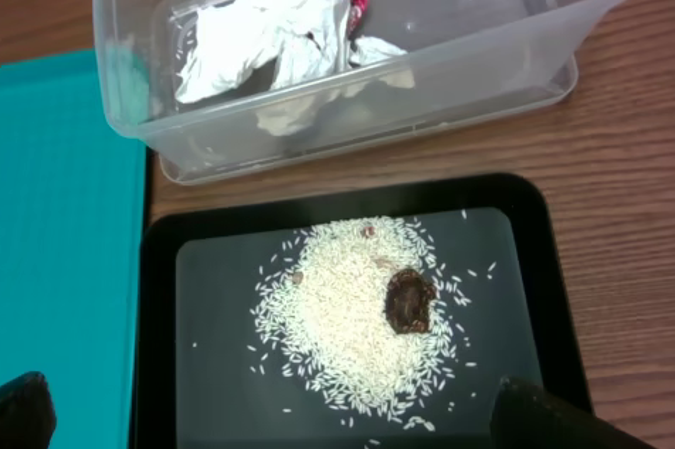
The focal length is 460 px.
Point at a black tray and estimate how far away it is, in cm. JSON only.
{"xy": [212, 422], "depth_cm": 32.9}
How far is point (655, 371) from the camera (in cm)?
28.0
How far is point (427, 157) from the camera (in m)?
0.346
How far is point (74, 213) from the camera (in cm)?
40.0
